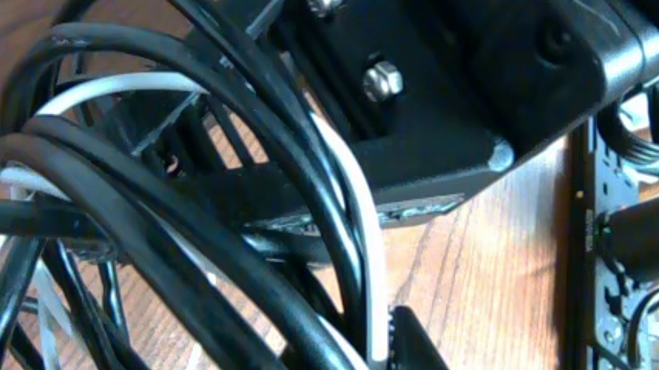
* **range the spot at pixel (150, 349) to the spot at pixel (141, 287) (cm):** 2.7
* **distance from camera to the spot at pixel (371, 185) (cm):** 8.3
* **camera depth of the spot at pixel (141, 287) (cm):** 23.4
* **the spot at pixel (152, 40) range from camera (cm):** 8.6
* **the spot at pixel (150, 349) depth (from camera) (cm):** 22.6
